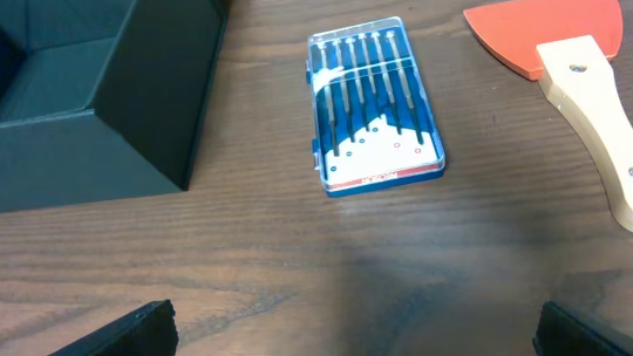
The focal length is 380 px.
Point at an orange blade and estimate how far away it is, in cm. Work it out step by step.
Pixel: (558, 15)
Edge pixels: (485, 47), (622, 21)
Apparent size = sqrt((622 - 485)^2 + (47 - 21)^2) = 139 px
Real size ≈ 8.7 cm
Depth = focal length * real size / apparent size = 380 * 8.7 / 139 = 23.8 cm
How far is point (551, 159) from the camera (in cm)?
21.2
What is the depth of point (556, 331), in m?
0.087
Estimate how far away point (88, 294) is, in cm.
21.5
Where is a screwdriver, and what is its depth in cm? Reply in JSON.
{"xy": [392, 33], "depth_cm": 27.3}
